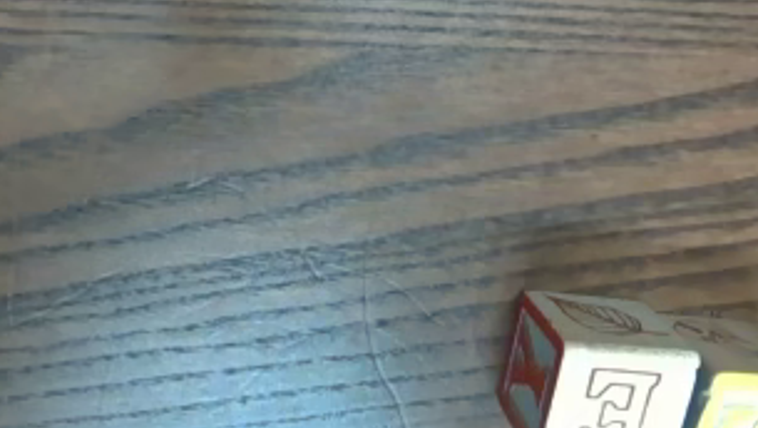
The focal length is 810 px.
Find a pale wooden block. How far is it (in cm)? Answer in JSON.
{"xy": [600, 379], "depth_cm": 16.7}
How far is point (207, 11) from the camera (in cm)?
16.6
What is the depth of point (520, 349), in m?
0.188
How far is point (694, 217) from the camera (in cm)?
19.0
